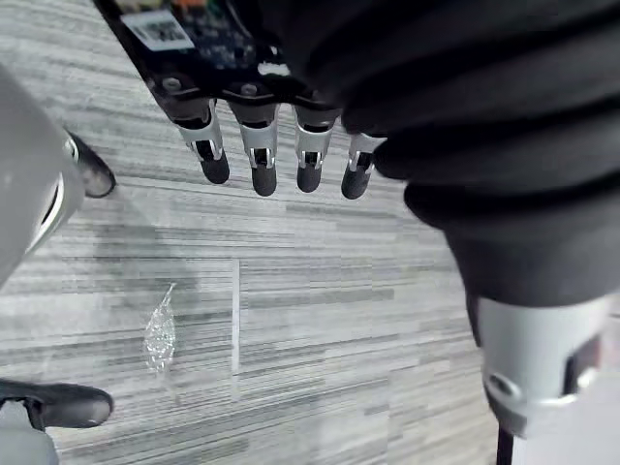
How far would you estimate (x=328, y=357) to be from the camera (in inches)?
27.32

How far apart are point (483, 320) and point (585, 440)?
1.339 m

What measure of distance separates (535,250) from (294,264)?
1.903ft

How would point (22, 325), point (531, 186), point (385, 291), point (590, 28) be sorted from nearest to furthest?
point (590, 28)
point (531, 186)
point (22, 325)
point (385, 291)

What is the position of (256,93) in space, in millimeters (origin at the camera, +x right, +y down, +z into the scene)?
(-25, -60, 118)

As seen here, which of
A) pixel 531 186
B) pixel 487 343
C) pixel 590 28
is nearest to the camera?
pixel 590 28

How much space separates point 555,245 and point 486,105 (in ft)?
0.151

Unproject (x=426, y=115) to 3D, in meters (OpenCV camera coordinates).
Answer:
(0.026, -0.030, 0.071)

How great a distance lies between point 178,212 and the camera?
54.5 centimetres

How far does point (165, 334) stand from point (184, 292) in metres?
0.083

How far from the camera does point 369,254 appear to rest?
74.1cm

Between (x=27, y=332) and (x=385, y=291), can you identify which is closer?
(x=27, y=332)

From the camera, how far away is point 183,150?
0.546 metres

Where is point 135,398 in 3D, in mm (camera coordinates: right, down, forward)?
(-326, 279, 520)

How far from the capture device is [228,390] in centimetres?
59.1

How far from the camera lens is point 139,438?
52.4cm

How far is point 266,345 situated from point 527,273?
60.0cm

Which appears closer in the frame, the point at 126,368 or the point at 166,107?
the point at 166,107

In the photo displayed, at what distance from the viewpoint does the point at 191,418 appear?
561 millimetres

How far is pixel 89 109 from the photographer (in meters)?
0.485

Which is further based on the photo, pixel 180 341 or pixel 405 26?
pixel 180 341

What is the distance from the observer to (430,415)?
84.3 centimetres

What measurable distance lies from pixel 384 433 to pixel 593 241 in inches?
33.96
